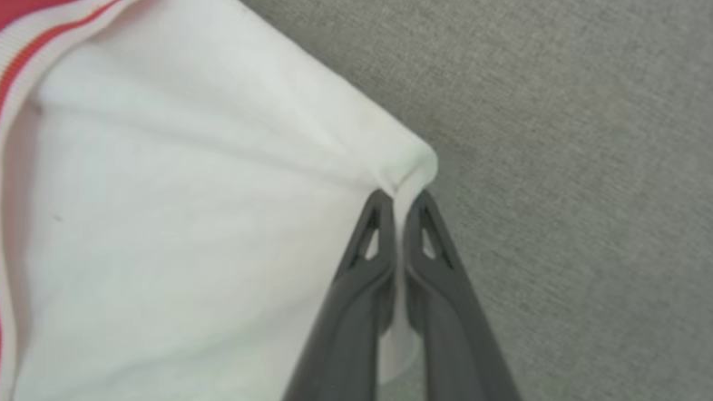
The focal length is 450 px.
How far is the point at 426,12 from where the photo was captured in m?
0.15

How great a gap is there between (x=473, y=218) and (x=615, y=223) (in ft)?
0.17

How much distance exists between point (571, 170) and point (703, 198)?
0.05 metres

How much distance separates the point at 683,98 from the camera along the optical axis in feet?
0.49

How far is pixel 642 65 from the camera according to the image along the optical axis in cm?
14.9

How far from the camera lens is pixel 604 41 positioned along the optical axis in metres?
0.15

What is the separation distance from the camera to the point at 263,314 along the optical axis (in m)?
0.14

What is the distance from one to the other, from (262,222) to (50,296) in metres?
0.07

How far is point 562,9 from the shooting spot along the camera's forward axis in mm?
148

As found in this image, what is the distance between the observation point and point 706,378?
0.15m

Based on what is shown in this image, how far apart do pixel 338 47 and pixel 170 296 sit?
0.10m

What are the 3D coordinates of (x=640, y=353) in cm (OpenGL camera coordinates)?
(10.4, -5.6, -15.3)

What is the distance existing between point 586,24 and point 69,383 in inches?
8.42

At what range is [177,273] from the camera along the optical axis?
144 millimetres

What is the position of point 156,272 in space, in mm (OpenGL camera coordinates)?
(-62, -22, -145)

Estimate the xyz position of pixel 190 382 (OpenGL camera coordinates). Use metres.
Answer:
(-0.053, -0.058, -0.149)

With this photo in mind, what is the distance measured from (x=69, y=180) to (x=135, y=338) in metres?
0.05

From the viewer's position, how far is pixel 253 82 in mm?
136
